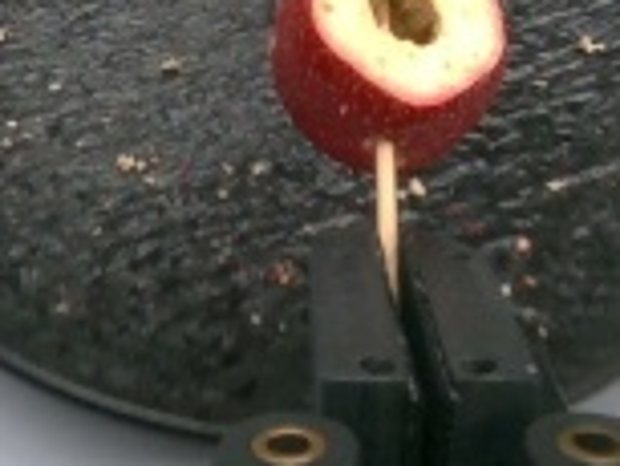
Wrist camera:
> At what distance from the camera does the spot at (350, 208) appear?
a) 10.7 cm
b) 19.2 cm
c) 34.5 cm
b)
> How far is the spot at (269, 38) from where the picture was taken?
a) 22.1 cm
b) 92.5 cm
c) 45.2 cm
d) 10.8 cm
a)
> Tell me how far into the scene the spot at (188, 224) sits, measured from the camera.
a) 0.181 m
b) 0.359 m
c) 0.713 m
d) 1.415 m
a)
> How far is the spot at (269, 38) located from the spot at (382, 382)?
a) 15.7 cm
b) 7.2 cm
a)
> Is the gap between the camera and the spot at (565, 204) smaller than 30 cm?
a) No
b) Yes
b)
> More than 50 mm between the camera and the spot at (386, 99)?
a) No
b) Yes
b)
